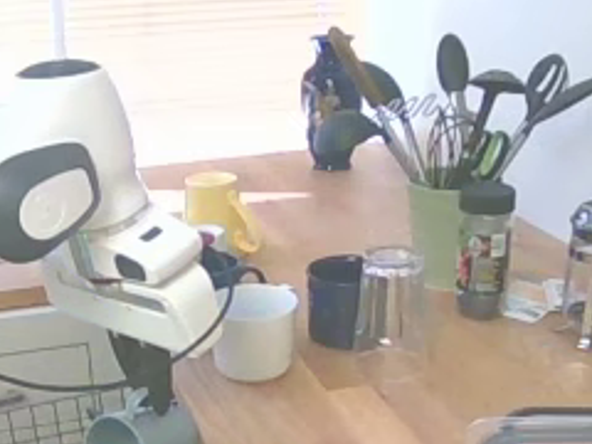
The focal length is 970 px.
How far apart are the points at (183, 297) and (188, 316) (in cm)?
1.8
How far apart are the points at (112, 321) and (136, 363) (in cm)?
5.7
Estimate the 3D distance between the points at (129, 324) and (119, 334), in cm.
3.8
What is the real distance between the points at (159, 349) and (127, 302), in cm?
6.7
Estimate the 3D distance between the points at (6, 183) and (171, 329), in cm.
20.4
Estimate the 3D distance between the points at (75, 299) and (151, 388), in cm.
11.2
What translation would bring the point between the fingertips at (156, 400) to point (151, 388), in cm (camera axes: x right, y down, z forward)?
-0.4, -1.4, -2.8
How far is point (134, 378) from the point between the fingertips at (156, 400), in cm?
3.5
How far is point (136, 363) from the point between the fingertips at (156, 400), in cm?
4.8
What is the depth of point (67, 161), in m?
0.736
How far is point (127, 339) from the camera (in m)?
0.910
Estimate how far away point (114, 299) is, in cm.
87.0
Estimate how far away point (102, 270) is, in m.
0.820
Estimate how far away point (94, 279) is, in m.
0.850
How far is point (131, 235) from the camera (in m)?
0.811
